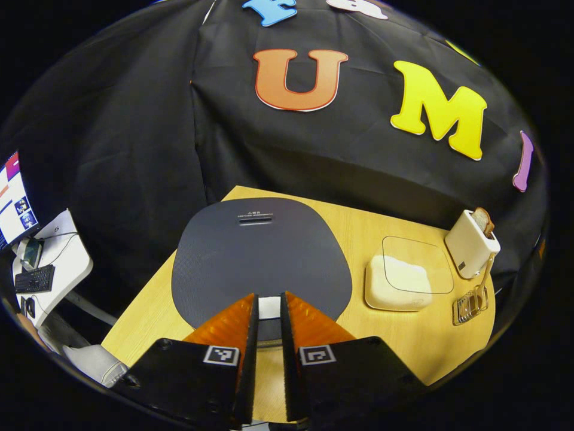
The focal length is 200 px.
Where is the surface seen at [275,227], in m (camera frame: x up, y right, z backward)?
(-0.017, -0.015, -0.242)

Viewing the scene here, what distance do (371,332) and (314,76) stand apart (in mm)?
745

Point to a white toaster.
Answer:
(470, 243)

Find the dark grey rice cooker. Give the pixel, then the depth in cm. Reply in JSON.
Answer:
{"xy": [261, 257], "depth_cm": 20.3}

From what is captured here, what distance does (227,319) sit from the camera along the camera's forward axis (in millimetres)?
97

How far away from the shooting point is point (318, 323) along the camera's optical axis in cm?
9.5

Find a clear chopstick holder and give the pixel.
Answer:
[469, 306]

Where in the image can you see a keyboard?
(33,279)

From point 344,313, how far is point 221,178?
717 millimetres

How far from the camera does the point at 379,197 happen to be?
0.575 meters

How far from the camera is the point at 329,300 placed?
0.169 metres

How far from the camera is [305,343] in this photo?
0.074 m

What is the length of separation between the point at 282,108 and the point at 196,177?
0.498 m

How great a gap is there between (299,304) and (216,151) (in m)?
0.742

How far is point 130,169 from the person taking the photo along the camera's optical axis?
521 mm

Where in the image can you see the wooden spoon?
[483, 281]

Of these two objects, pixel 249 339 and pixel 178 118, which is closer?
pixel 249 339

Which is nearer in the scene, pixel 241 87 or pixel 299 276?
pixel 299 276

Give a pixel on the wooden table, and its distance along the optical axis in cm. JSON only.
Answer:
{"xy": [153, 310], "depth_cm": 26.8}

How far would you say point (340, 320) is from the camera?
0.309m

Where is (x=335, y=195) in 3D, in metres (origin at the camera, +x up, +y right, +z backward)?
(0.077, 0.167, -0.629)

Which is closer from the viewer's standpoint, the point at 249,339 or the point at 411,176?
the point at 249,339

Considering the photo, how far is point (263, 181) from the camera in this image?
67.9 cm
